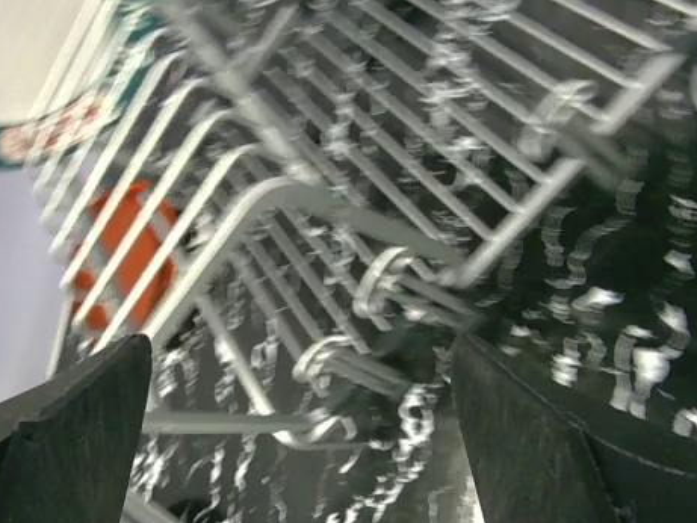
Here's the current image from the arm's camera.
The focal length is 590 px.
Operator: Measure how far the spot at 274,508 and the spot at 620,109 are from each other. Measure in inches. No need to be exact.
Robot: 16in
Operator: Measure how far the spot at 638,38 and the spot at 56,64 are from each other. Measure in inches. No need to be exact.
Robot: 15in
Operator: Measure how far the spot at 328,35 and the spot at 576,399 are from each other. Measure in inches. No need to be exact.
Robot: 21in
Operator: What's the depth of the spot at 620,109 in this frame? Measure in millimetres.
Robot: 328mm
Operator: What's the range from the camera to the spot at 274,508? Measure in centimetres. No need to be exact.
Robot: 50cm
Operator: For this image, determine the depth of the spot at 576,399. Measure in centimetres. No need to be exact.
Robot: 10cm
